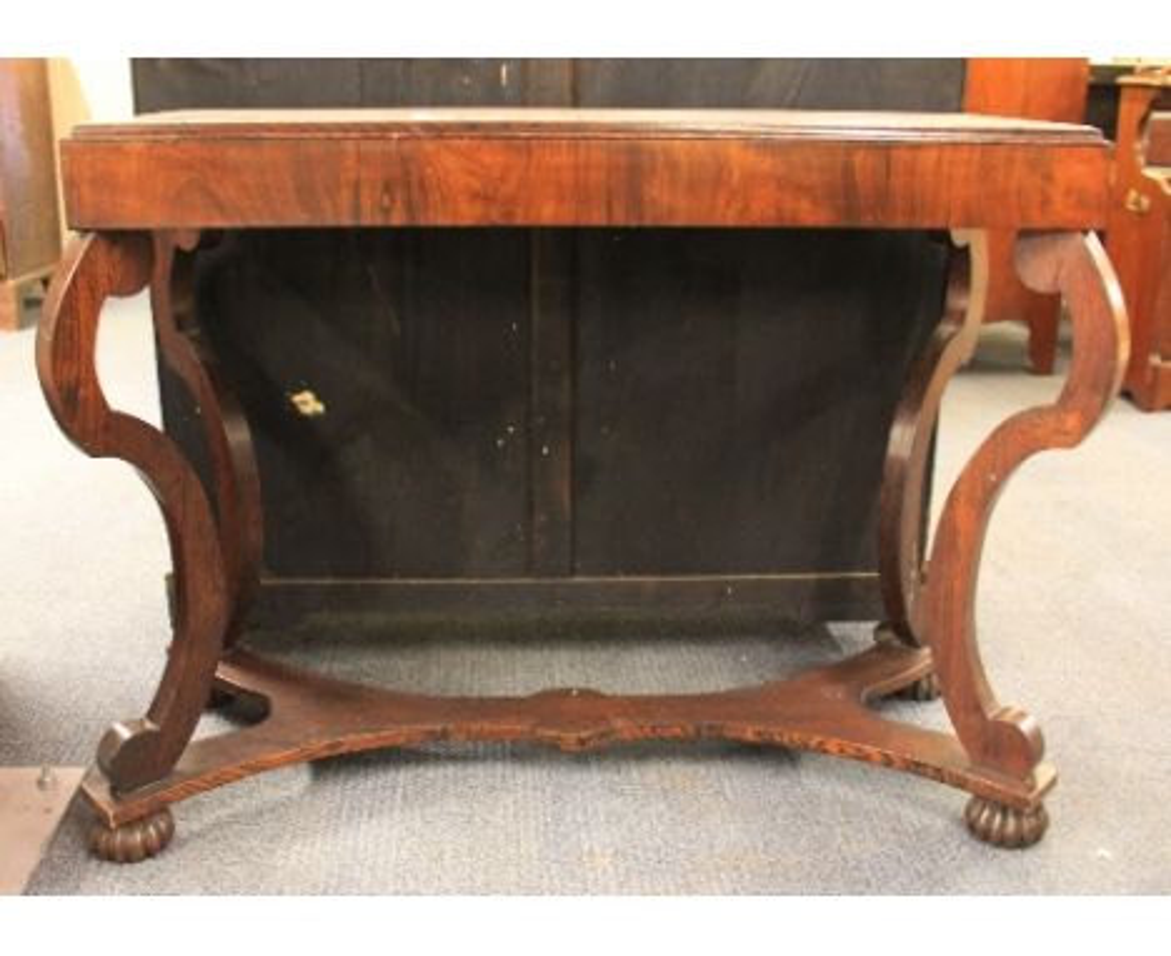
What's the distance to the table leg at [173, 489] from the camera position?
~2.26 meters
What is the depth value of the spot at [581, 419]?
~2.72 meters
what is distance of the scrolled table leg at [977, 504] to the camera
~2.26 meters
